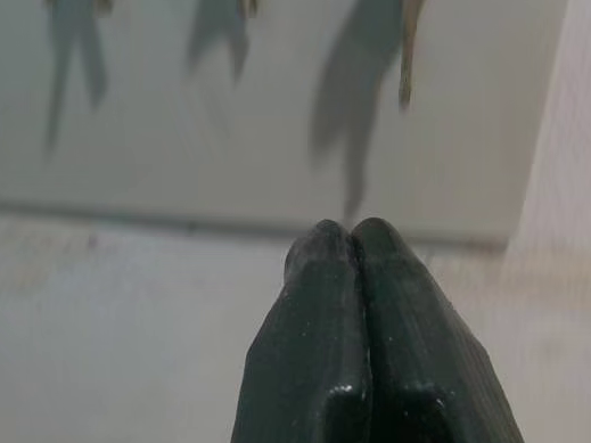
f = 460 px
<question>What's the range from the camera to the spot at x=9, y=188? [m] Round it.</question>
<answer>About 0.25 metres.</answer>
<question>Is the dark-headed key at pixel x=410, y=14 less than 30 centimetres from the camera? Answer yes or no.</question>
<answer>yes</answer>
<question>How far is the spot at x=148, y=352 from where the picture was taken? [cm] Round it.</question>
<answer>Roughly 28 centimetres.</answer>
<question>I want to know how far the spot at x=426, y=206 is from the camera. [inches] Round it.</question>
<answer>It's roughly 8 inches from the lens.</answer>
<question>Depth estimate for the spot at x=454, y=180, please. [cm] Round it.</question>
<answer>20 centimetres.</answer>
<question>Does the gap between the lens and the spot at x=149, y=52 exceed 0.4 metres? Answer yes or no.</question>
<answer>no</answer>
